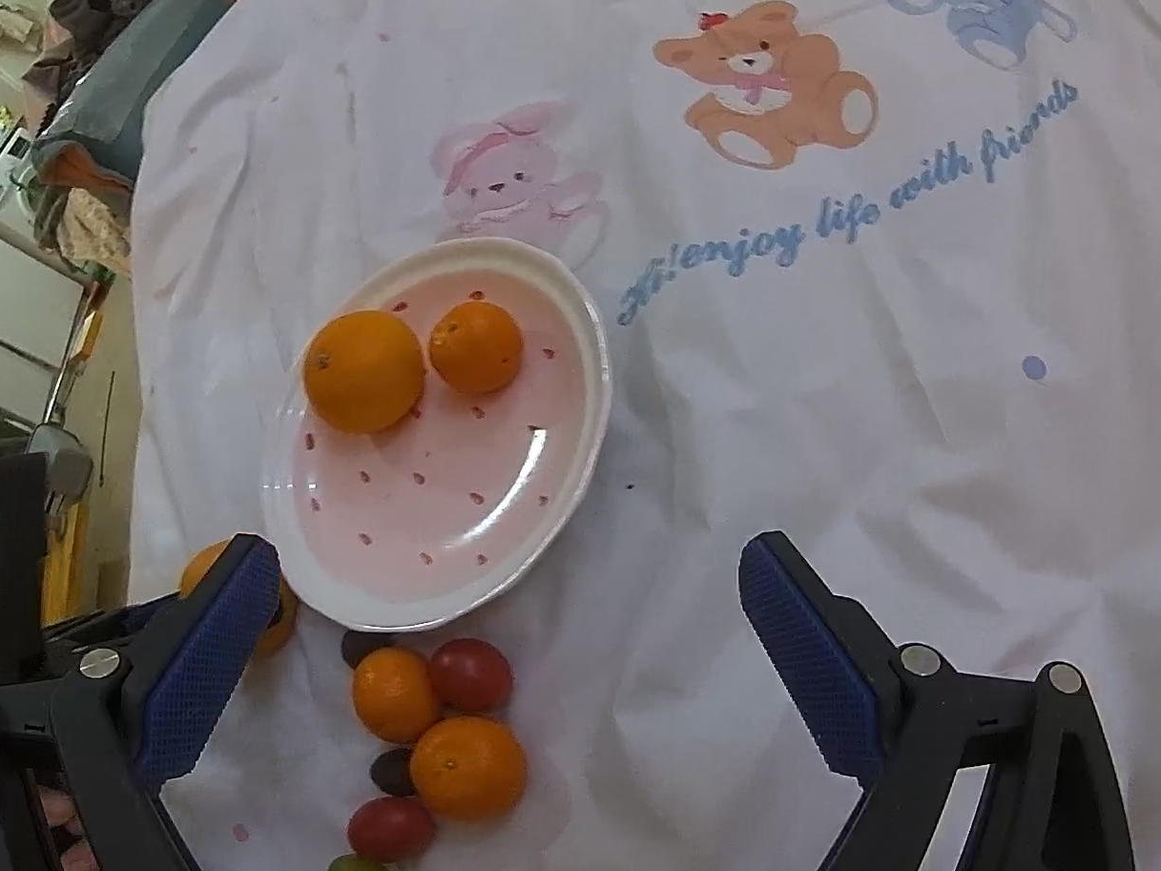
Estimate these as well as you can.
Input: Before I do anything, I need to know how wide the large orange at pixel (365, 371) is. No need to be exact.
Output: roughly 60 mm
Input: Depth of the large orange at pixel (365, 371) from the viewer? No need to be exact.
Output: roughly 274 mm
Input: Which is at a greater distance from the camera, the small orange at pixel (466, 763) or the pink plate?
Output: the pink plate
